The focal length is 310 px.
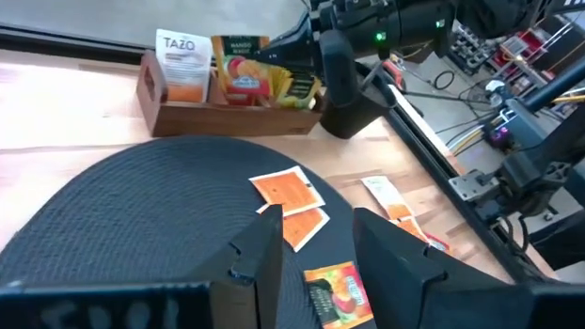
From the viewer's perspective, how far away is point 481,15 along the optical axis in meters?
0.297

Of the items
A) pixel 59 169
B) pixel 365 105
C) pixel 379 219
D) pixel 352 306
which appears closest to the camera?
pixel 379 219

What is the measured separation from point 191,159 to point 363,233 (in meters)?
0.287

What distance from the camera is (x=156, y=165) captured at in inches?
12.50

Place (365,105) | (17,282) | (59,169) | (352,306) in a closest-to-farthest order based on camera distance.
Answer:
(17,282)
(59,169)
(352,306)
(365,105)

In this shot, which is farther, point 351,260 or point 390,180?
point 390,180

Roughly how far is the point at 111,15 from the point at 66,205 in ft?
6.501

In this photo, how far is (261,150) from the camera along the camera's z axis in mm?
411

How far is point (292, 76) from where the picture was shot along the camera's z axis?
40.1cm

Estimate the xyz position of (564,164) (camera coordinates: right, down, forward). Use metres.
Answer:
(0.441, 0.001, 0.486)

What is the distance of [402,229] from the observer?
0.284 ft

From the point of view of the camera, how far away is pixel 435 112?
329.1 centimetres

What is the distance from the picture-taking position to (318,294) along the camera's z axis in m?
0.312

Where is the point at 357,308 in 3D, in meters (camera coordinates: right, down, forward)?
(0.070, 0.156, 0.326)

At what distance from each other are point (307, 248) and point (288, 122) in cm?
18.9

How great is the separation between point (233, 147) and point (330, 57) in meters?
0.180

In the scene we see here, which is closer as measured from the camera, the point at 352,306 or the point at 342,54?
the point at 342,54

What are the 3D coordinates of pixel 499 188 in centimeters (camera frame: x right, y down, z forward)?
(38.4, 4.4, 55.8)

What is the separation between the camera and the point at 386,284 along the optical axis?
78mm

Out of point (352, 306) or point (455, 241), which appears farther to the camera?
point (455, 241)

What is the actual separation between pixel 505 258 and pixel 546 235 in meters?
0.397

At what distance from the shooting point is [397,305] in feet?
0.239

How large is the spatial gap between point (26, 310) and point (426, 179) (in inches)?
25.26
